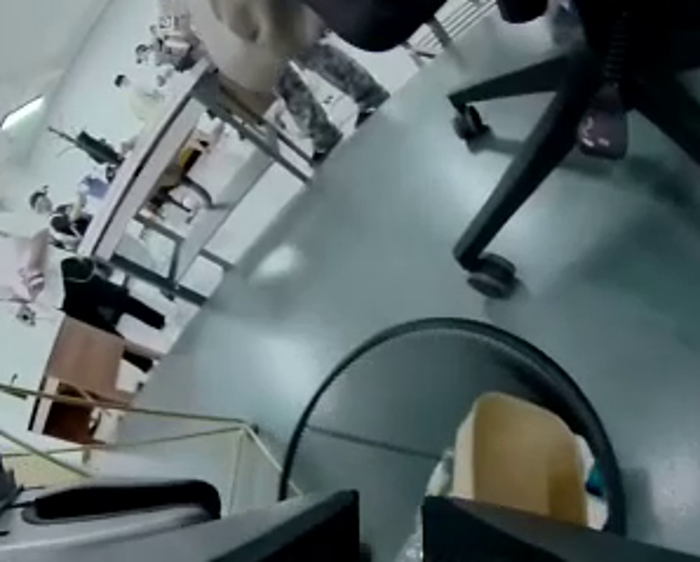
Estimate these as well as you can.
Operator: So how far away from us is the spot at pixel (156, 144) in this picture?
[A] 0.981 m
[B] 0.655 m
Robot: A
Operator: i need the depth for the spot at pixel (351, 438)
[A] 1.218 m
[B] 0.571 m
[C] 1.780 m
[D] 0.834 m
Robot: B
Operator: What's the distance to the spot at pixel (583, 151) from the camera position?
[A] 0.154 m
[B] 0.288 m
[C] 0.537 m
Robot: B
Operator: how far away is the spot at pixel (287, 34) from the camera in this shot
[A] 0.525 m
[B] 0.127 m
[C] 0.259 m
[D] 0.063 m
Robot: C
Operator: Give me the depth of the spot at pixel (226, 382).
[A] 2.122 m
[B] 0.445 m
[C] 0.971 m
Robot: C
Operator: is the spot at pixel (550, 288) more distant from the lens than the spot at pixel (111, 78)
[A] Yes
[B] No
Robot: B
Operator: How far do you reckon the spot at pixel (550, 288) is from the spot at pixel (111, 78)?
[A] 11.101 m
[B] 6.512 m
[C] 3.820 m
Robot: B
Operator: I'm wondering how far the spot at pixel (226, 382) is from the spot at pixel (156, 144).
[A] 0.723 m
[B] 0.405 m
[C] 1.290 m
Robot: A
